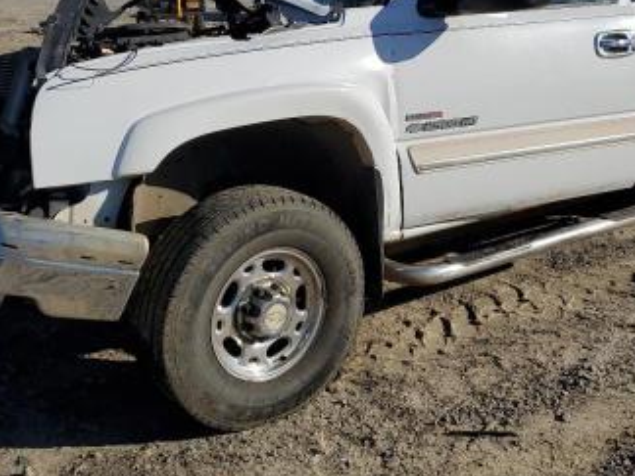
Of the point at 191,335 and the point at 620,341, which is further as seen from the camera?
the point at 620,341

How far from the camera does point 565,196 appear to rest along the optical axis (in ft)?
16.1

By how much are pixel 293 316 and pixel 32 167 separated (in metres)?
1.11

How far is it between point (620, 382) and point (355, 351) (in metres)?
1.19

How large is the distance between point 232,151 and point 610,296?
2236mm

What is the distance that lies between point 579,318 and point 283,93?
204 cm

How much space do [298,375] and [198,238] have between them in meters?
0.73

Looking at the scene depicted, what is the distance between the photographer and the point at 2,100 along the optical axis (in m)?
4.28

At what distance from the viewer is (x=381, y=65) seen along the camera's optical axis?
4.18 metres

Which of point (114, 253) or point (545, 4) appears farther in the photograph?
point (545, 4)

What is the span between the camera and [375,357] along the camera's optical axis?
4.77 m

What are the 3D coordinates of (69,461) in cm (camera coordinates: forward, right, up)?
(397, -87, -79)

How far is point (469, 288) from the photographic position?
5.56m

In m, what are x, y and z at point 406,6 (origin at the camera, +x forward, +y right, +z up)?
(4.27, 0.36, 0.94)

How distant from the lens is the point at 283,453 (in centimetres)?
396

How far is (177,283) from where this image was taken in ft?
12.3

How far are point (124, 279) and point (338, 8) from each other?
4.49ft

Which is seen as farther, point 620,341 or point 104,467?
point 620,341

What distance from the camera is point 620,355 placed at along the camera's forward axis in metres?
4.64

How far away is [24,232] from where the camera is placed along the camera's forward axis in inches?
143

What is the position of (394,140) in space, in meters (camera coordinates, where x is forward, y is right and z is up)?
(4.26, 0.31, 0.39)
